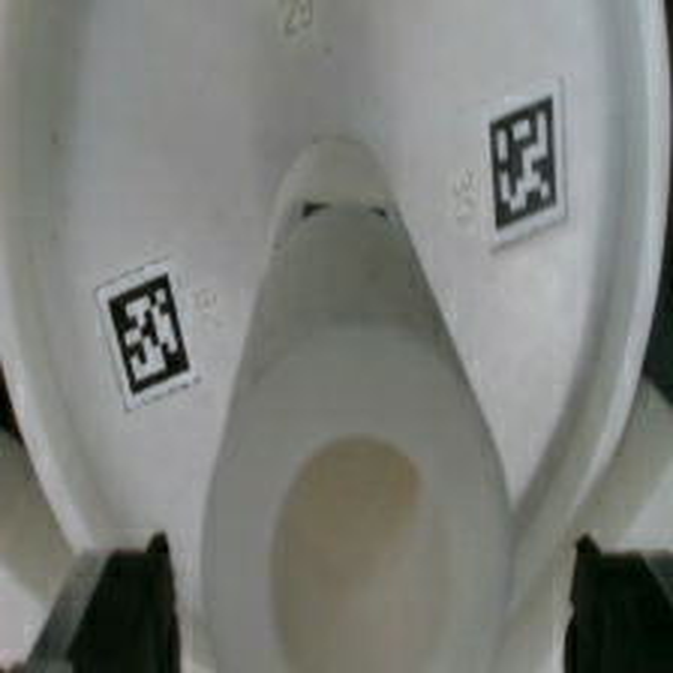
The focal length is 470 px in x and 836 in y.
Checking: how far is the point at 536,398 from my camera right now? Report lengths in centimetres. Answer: Around 16.8 cm
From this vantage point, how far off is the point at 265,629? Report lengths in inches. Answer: Around 2.6 in
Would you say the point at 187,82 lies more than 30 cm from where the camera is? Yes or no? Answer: No
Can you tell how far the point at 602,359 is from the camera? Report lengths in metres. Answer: Around 0.163 m
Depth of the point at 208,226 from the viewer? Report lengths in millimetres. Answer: Around 148 mm
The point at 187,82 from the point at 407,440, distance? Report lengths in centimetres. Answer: Around 10.6 cm
